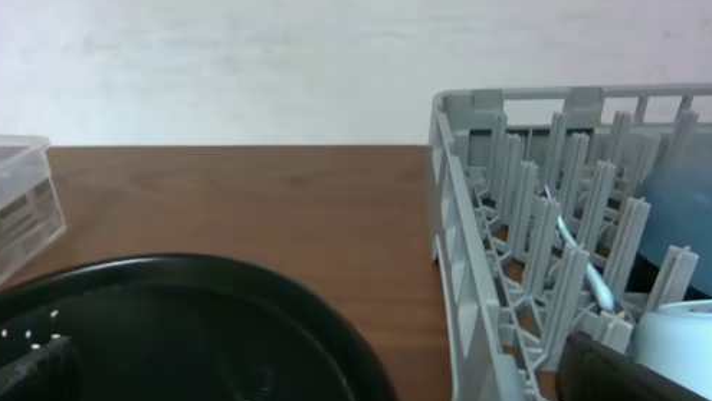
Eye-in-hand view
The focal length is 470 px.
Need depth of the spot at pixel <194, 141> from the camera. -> 65.0 cm
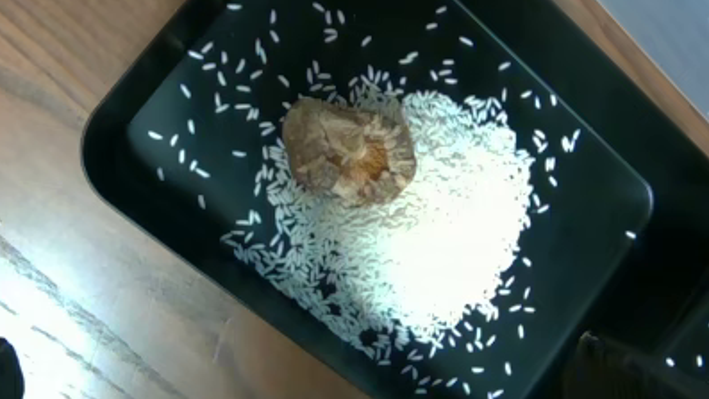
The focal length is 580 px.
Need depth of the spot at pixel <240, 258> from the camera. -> 27.0 cm
